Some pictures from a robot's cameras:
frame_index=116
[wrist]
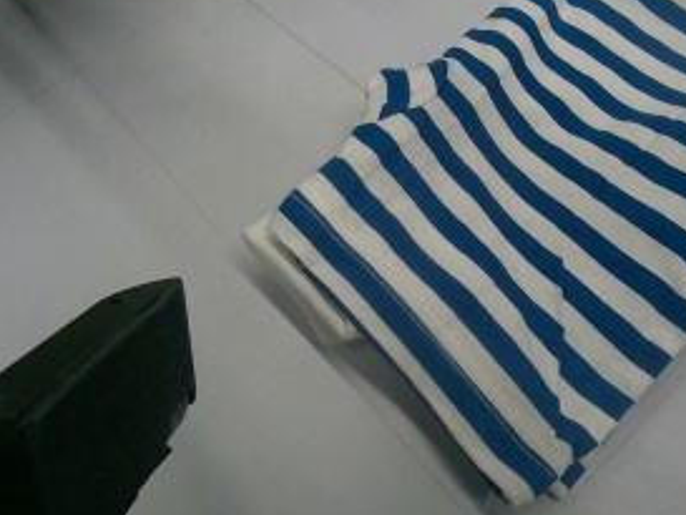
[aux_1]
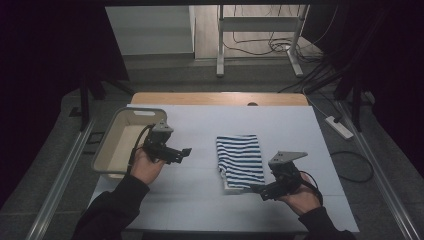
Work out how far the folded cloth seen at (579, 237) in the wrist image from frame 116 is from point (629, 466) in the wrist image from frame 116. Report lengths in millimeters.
75 mm
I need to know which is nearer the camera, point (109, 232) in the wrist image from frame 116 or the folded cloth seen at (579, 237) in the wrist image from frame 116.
the folded cloth seen at (579, 237) in the wrist image from frame 116
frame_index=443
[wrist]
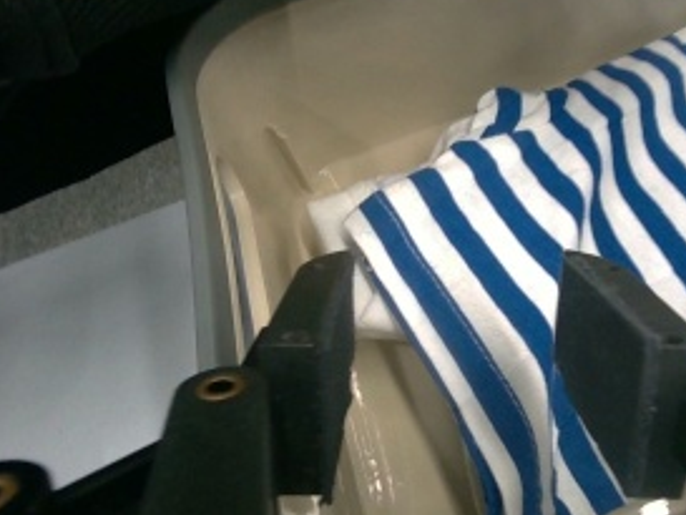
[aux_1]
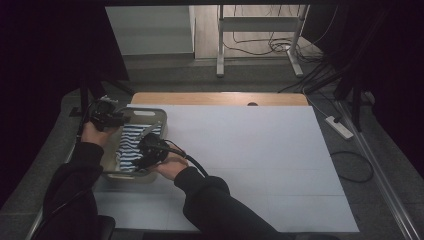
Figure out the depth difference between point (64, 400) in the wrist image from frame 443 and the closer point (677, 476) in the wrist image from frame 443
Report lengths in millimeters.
154 mm
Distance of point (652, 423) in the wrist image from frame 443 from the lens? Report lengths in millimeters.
68 mm
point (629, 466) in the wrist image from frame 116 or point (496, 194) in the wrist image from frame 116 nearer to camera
point (629, 466) in the wrist image from frame 116
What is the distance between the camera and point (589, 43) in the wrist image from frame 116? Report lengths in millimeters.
225 mm
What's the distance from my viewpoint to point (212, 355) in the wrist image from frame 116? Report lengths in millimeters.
207 mm
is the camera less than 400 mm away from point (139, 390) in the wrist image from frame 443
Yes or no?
yes
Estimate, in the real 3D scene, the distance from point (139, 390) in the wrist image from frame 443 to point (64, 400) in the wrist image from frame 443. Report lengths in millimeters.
32 mm
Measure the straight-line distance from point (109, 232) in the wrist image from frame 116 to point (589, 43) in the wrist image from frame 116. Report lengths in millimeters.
221 mm
